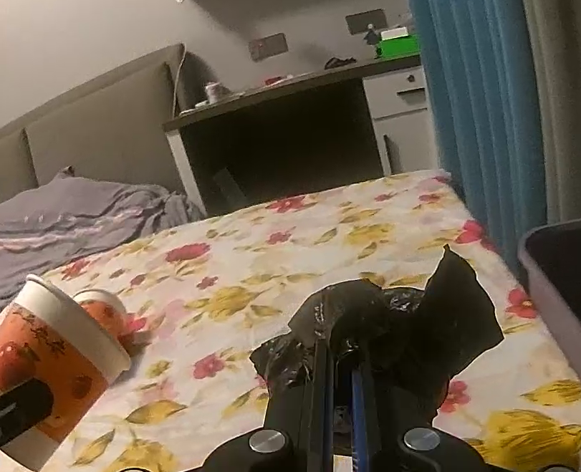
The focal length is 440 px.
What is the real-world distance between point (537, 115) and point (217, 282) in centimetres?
48.6

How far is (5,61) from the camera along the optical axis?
1.992 metres

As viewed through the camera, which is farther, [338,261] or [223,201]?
[223,201]

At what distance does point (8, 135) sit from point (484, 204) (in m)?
2.319

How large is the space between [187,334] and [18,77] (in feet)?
7.688

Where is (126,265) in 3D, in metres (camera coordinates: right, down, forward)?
(-0.272, 0.047, 0.696)

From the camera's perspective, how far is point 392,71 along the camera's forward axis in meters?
1.370

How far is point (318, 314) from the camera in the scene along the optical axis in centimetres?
13.2

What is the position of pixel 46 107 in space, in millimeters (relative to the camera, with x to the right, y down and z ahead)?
(-1290, -667, 2000)

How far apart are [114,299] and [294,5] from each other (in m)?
1.786

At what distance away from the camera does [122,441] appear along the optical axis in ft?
1.017

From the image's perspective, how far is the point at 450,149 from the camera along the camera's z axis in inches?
50.11

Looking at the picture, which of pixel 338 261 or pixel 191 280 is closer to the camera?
pixel 338 261

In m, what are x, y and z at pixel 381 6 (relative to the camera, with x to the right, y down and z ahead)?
(0.388, -1.046, 1.790)

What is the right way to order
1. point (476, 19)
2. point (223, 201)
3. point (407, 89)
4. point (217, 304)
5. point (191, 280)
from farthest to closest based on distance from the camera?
point (223, 201) > point (407, 89) > point (476, 19) > point (191, 280) > point (217, 304)

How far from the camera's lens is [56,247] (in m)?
1.505

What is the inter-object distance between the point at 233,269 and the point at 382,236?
7.51 inches

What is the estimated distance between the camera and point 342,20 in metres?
1.838

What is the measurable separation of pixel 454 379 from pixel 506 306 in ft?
0.303

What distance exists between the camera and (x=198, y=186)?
1622 millimetres

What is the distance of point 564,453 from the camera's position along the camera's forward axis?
190mm

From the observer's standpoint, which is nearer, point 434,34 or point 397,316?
point 397,316

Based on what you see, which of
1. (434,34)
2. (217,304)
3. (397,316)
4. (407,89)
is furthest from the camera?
(407,89)
